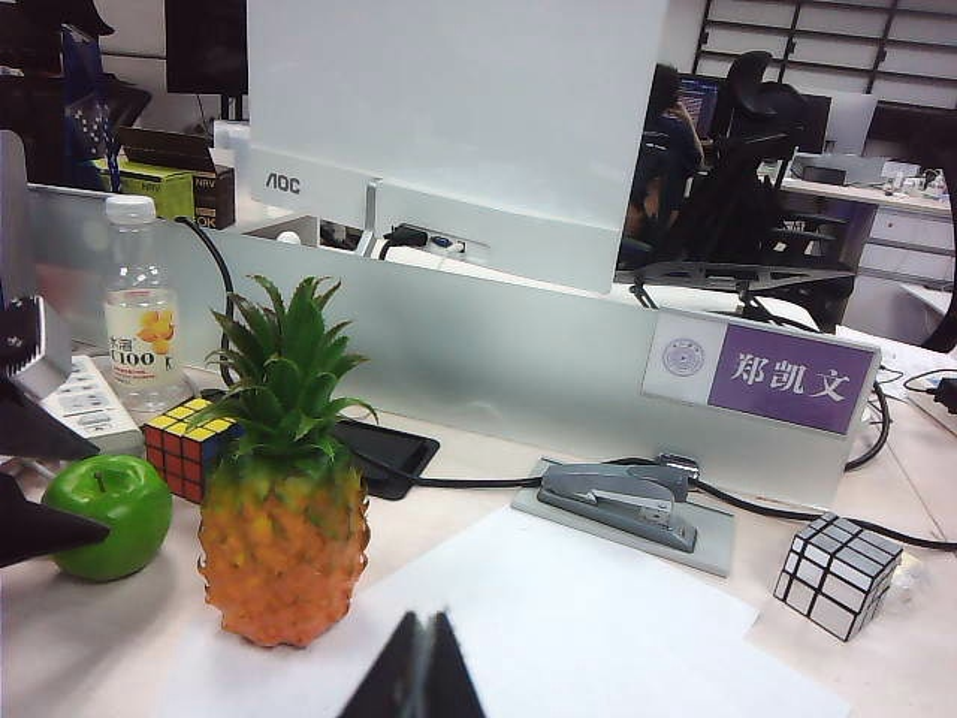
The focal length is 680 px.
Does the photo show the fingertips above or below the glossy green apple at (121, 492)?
The fingertips appear below the glossy green apple at (121, 492) in the photo.
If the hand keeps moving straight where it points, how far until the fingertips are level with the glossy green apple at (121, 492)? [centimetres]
Still 26.0 centimetres.
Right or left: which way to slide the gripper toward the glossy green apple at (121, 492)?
Left for the glossy green apple at (121, 492).
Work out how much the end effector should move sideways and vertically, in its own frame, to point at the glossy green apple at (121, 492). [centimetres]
The gripper should go 23.0 centimetres to the left and 22.1 centimetres down.
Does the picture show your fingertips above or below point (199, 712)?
The fingertips appear above point (199, 712) in the picture.
